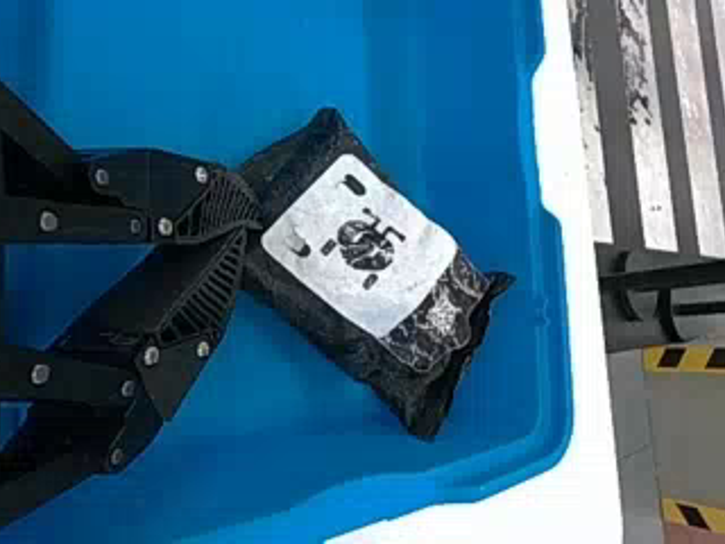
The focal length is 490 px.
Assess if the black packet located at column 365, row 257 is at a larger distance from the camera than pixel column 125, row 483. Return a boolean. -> True
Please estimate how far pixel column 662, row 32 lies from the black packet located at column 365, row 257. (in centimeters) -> Approx. 333.9 centimeters.
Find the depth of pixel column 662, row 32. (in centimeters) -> Approx. 268.1 centimeters.
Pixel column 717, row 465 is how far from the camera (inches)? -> Approx. 69.8 inches.
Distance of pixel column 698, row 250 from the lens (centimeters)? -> Approx. 263.0 centimeters.
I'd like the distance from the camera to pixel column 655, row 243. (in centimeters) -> Approx. 225.9 centimeters.
